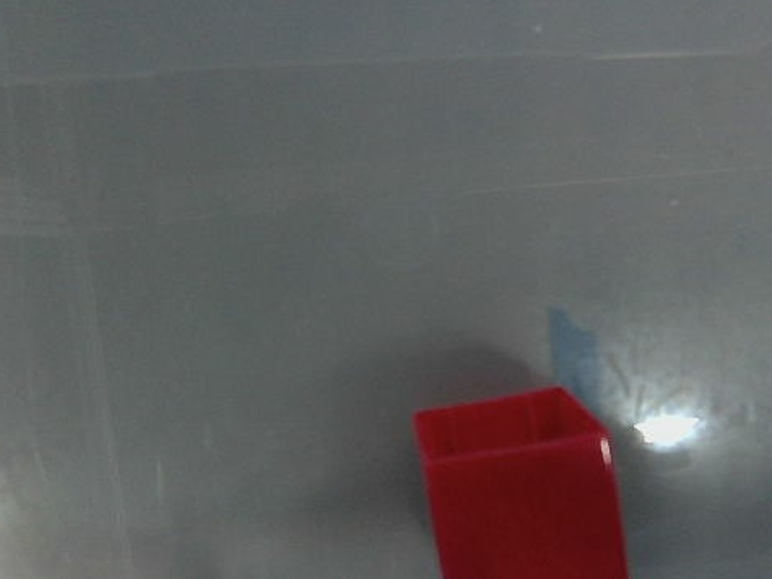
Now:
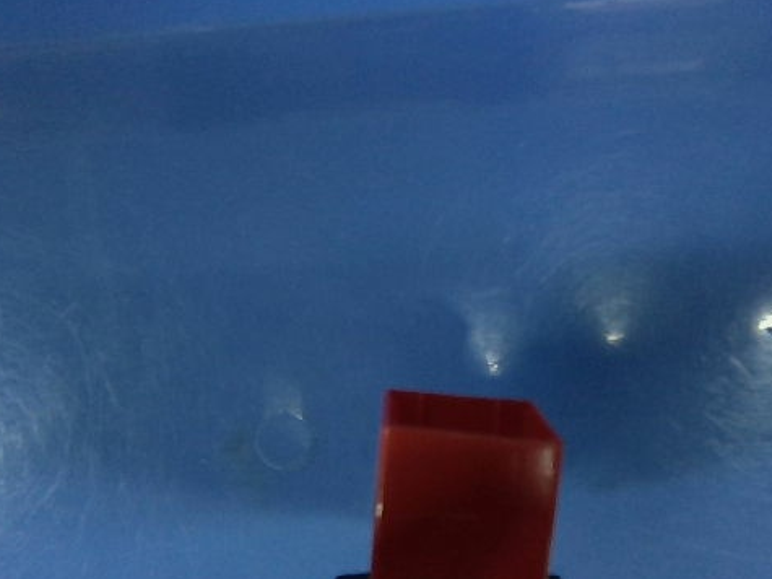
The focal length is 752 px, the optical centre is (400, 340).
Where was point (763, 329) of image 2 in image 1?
out of view
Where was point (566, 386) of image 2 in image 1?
out of view
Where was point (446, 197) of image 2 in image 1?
out of view
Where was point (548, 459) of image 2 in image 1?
moved
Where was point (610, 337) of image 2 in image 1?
out of view
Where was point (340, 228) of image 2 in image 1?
out of view
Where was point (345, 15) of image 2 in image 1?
out of view
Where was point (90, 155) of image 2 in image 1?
out of view
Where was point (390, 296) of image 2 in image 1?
out of view
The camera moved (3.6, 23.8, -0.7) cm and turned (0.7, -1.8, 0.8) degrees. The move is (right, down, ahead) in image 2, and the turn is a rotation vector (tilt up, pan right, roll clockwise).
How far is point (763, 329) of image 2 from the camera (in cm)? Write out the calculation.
Match in image 1: out of view, so can't triangulate
Depth by eye ≈ 20.2 cm
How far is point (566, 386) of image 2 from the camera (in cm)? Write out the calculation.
Match in image 1: out of view, so can't triangulate
Depth by eye ≈ 20.3 cm
